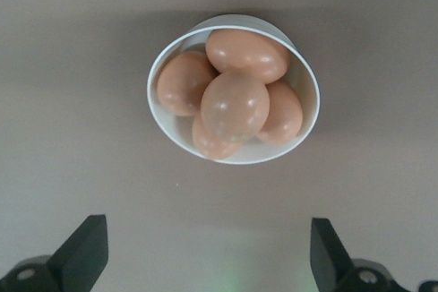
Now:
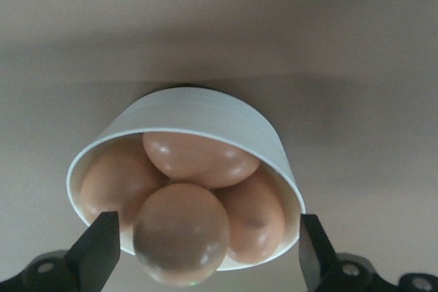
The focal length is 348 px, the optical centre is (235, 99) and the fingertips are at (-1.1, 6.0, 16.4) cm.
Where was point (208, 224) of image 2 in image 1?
[255, 96]
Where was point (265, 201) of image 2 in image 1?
[290, 101]
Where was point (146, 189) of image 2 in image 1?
[206, 82]
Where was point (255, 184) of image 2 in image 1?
[283, 87]
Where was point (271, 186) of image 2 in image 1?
[295, 92]
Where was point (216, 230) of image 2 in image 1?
[260, 102]
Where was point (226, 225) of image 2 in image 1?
[267, 102]
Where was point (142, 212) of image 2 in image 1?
[208, 89]
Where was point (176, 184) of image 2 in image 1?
[230, 71]
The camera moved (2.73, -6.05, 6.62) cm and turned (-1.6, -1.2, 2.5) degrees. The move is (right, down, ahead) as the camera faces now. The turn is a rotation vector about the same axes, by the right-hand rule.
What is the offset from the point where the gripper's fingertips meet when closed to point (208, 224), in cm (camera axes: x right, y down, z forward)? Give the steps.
In image 1: (255, 96)
Lens distortion: small
Corrected for the turn = (255, 96) rotated by (1.6, 1.2, -2.5) degrees = (262, 85)
Parallax in y = 85 - 224 = -139 px
Pixels from centre = 85 - 99 = -14 px
Depth = (focal length * move down - pixels from centre * move ahead) / parallax = (348 * (-6.05) - (-14) * 6.62) / (-139) = (-2105.4 - (-92.68)) / (-139) = -2012.72 / (-139) = 14.5 cm
Right of the camera = (x - centre x) * depth / focal length = (208 - 235) * 14.5 / 348 = -1.1 cm
Down from the camera = (y - centre y) * depth / focal length = (224 - 99) * 14.5 / 348 = 5.2 cm
From the fingertips = (right, down, depth) - fingertips = (-1.1, 5.2, 14.5) - (-1.1, 6.0, 16.4) = (0.0, -0.8, -1.9) cm
Between the fingers? yes
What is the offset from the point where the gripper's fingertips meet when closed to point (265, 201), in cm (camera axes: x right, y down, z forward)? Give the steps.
In image 1: (290, 101)
Lens distortion: small
Corrected for the turn = (290, 101) rotated by (1.6, 1.2, -2.5) degrees = (297, 89)
Parallax in y = 89 - 201 = -112 px
Pixels from centre = 89 - 99 = -10 px
Depth = (focal length * move down - pixels from centre * move ahead) / parallax = (348 * (-6.05) - (-10) * 6.62) / (-112) = (-2105.4 - (-66.2)) / (-112) = -2039.2 / (-112) = 18.2 cm
Right of the camera = (x - centre x) * depth / focal length = (265 - 235) * 18.2 / 348 = 1.6 cm
Down from the camera = (y - centre y) * depth / focal length = (201 - 99) * 18.2 / 348 = 5.3 cm
From the fingertips = (right, down, depth) - fingertips = (1.6, 5.3, 18.2) - (-1.1, 6.0, 16.4) = (2.7, -0.7, 1.8) cm
Between the fingers? no
